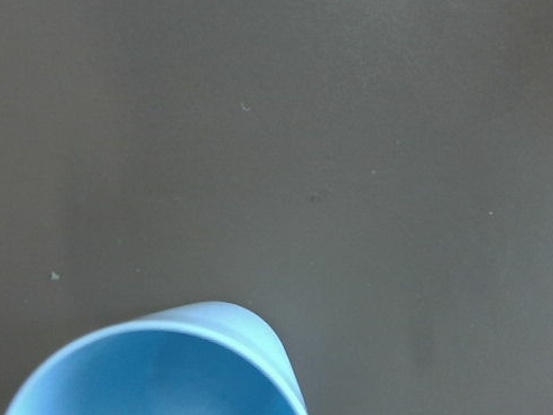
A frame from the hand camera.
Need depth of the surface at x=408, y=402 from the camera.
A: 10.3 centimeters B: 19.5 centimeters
B
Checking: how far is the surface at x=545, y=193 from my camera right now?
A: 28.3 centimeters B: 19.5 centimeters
B
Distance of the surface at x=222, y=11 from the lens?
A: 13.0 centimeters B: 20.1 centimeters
B
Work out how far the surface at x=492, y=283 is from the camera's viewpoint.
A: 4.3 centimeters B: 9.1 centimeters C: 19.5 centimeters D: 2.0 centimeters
C
